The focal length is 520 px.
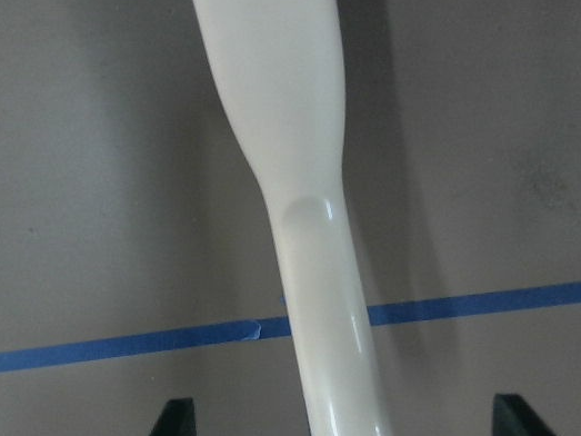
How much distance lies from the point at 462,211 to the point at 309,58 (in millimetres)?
102

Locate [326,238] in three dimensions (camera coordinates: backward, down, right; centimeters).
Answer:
(-14.8, 0.6, 1.0)

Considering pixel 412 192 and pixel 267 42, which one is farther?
pixel 412 192

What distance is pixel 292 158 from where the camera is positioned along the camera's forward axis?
146 mm

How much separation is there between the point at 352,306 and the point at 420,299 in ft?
0.26

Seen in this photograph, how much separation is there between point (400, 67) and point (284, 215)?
3.25 inches

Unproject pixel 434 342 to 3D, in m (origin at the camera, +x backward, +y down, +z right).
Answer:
(-0.225, 0.055, 0.064)

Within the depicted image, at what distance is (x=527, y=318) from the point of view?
220 mm

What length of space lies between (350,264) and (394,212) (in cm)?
6.5

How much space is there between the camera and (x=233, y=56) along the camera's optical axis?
0.14m

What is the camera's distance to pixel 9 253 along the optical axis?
8.73 inches

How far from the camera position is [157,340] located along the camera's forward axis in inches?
9.09

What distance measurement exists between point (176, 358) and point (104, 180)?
85 mm

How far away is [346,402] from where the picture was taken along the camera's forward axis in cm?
14.8

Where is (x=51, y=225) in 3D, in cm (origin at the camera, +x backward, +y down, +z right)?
(-21.7, 0.3, -10.0)

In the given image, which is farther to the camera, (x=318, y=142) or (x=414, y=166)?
(x=414, y=166)

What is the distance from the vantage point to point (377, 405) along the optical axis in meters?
0.15

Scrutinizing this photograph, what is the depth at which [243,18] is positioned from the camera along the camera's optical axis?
0.14 meters

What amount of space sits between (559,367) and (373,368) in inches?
4.83

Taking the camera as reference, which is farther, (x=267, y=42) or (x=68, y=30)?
(x=68, y=30)

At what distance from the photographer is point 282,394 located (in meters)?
0.24
